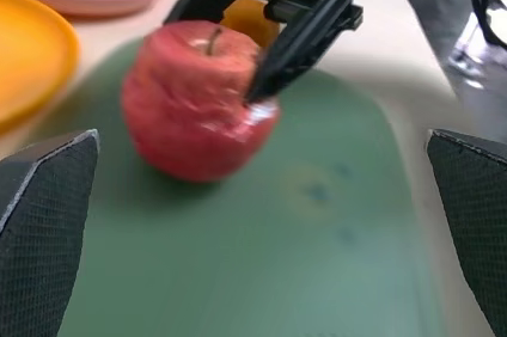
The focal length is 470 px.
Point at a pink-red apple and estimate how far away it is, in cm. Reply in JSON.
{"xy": [191, 124], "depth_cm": 22.0}
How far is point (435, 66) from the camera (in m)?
0.463
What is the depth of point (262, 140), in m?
0.237
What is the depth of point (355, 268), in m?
0.225
